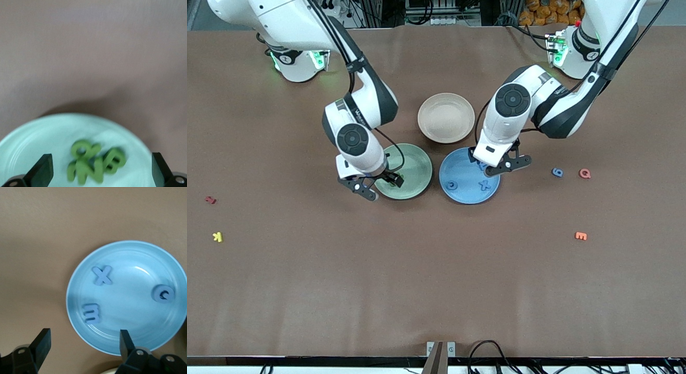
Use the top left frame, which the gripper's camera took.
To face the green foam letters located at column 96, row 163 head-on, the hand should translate 9 mm left and 22 mm down.
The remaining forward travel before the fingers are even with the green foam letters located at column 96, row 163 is 24 mm.
